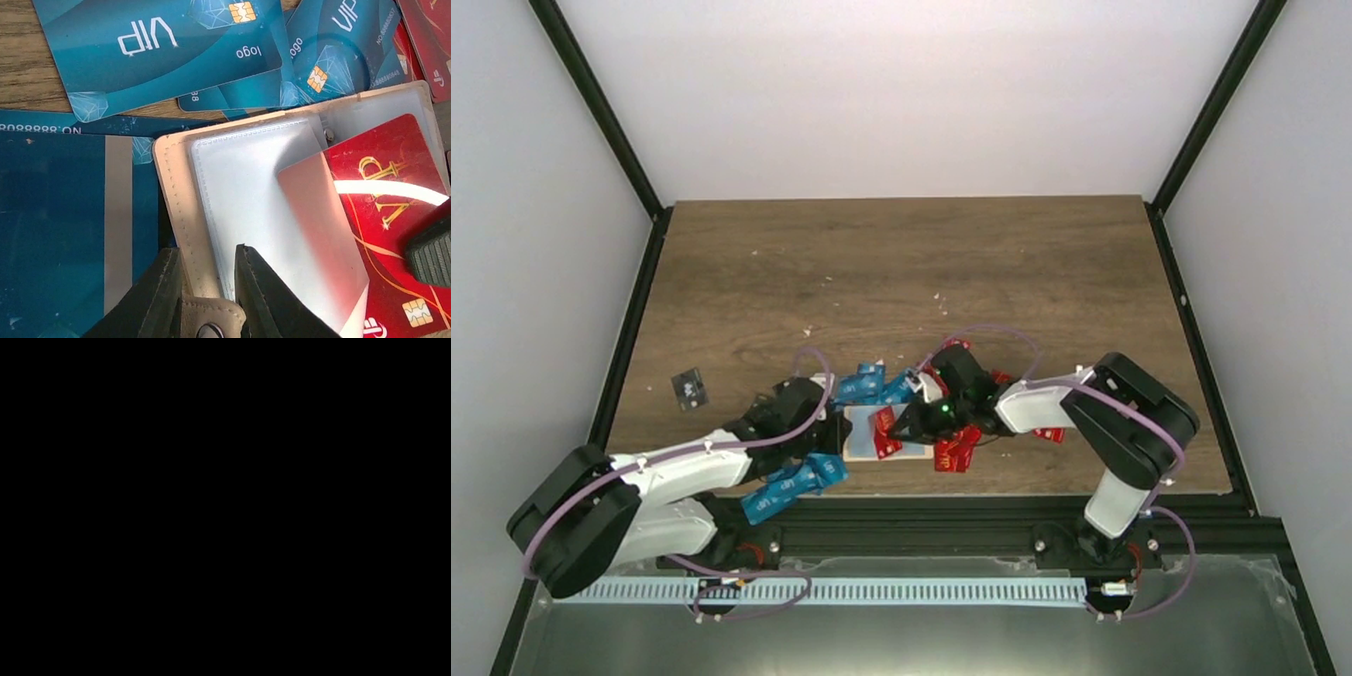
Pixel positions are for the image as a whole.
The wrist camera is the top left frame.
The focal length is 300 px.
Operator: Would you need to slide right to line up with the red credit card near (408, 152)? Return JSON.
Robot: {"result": true}
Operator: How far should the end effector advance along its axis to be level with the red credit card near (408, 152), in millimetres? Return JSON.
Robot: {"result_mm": 29}
